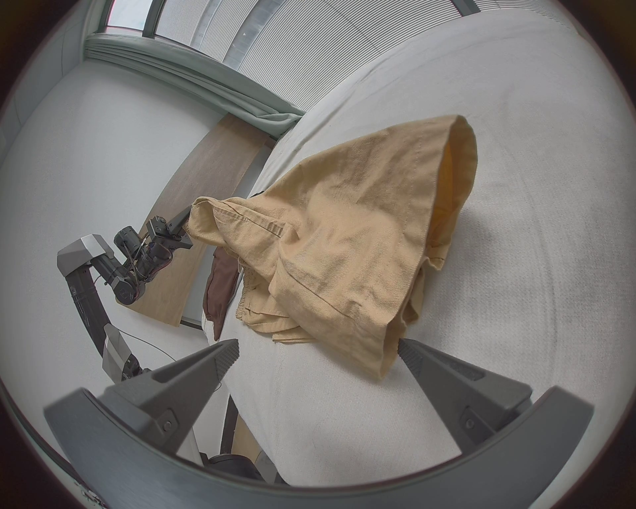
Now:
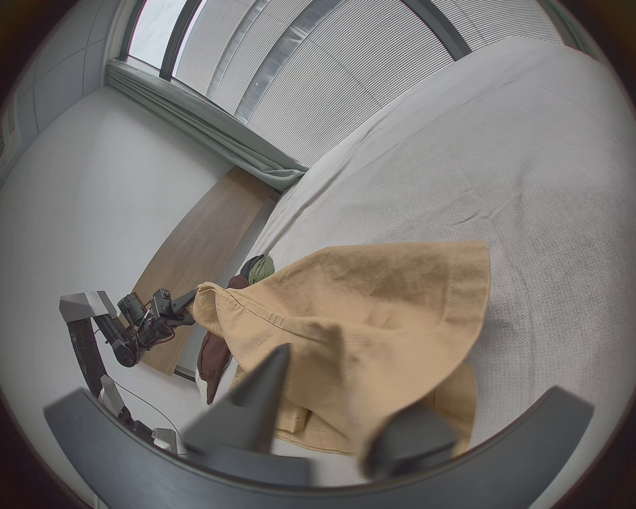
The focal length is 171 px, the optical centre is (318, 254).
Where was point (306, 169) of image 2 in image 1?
[303, 113]
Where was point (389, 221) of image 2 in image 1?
hidden
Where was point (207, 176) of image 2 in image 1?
[199, 126]
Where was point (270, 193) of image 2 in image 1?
[266, 139]
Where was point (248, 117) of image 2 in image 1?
[238, 64]
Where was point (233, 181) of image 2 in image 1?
[226, 129]
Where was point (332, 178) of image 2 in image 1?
[332, 113]
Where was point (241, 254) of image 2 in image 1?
hidden
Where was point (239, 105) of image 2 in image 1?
[227, 54]
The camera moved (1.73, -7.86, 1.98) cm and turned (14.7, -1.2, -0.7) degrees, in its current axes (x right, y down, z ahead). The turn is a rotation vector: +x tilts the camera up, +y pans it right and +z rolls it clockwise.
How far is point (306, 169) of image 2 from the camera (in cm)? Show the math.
Same point in image 1: (303, 113)
Lens distortion: too large to triangulate
Depth ≈ 120.1 cm
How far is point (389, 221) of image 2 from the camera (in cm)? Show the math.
Same point in image 1: hidden, so can't triangulate
Depth ≈ 22.9 cm
